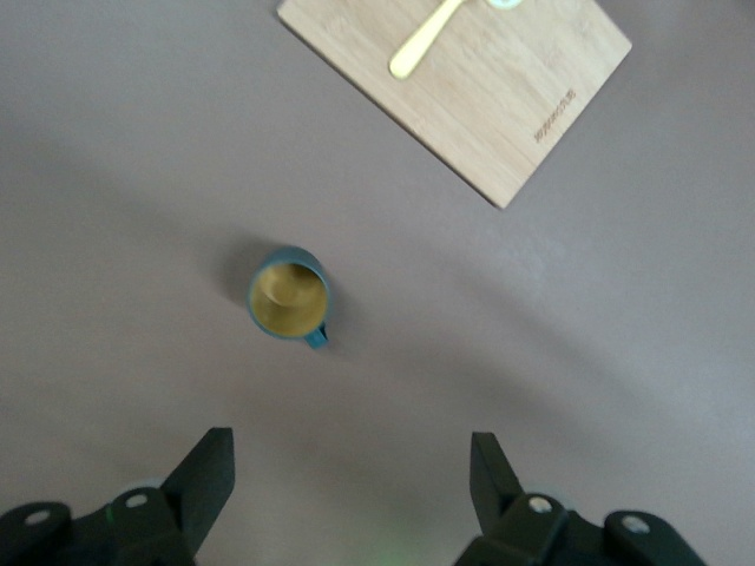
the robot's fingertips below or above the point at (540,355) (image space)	Below.
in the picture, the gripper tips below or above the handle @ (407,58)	Below.
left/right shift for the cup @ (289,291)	0.100 meters to the left.
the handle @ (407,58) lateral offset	0.038 meters to the right.
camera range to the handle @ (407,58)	0.486 meters.
